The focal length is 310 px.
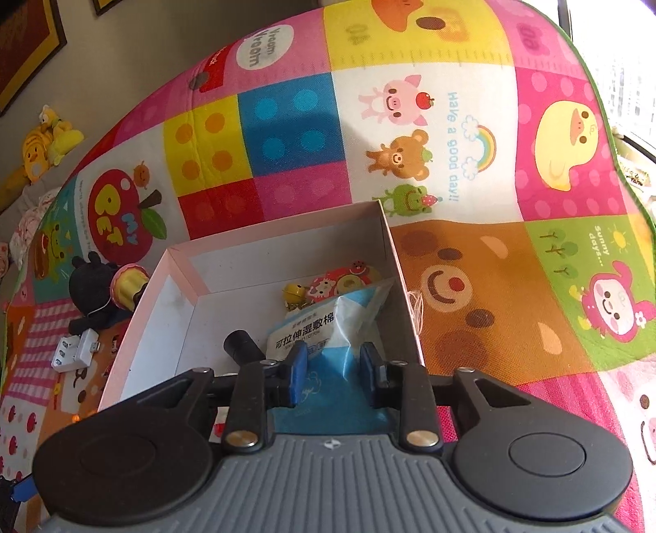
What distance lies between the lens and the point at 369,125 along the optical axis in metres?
0.277

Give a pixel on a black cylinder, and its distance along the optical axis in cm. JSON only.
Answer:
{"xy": [242, 349], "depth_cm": 20.9}

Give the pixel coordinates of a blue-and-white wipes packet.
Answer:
(311, 323)

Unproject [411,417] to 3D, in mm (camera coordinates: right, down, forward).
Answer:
(18, 33, 64)

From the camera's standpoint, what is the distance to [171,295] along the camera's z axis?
0.247 meters

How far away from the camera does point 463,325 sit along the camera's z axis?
20.7cm

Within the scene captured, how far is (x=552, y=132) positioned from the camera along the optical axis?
26.2cm

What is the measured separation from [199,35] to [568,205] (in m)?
1.194

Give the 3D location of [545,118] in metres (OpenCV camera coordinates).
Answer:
(0.245, -0.183, 0.254)

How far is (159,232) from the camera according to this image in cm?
33.5

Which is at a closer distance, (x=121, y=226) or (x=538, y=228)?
(x=538, y=228)

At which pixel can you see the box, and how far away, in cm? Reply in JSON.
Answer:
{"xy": [163, 308], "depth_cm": 23.3}

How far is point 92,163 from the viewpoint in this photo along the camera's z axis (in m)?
0.315

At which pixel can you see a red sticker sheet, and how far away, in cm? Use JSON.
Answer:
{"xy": [344, 279], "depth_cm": 23.3}

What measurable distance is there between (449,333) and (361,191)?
183 mm

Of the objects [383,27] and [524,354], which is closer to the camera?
[524,354]

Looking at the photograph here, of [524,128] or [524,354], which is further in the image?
[524,128]

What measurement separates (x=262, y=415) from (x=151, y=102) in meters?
0.409

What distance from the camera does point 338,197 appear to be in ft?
1.058

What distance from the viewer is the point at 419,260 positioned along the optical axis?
0.265 metres

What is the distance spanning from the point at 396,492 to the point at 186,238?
1.190 ft

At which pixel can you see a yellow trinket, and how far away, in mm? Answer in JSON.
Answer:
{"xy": [295, 293], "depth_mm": 246}
